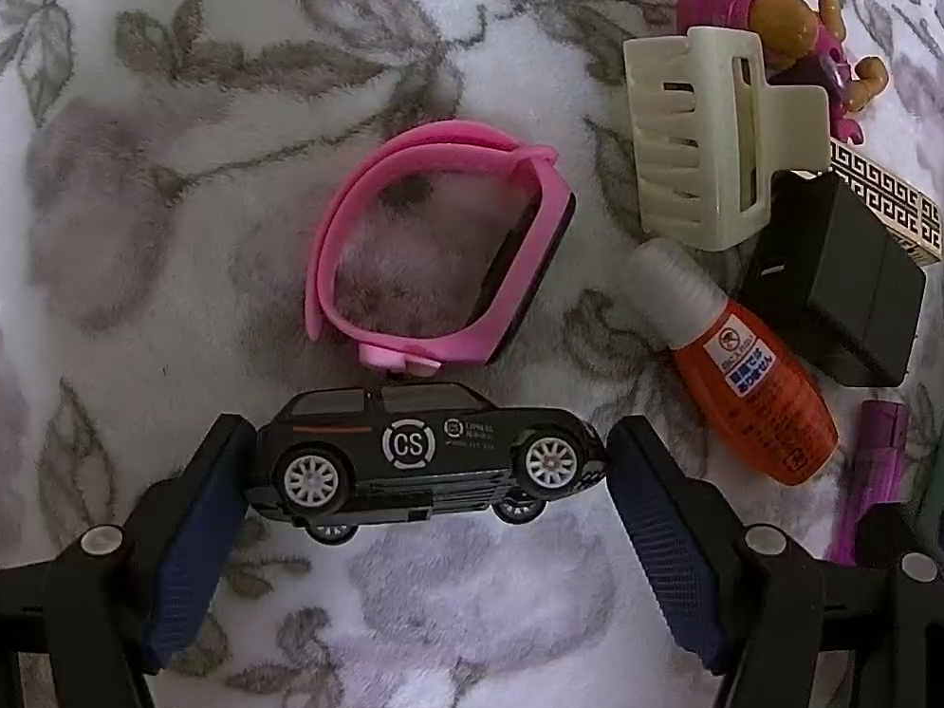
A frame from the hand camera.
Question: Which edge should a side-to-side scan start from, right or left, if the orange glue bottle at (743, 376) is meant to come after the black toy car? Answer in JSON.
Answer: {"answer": "left"}

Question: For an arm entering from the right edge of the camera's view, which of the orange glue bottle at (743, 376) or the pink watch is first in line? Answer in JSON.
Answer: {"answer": "the orange glue bottle"}

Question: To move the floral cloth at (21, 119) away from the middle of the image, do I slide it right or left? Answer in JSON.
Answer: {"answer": "left"}

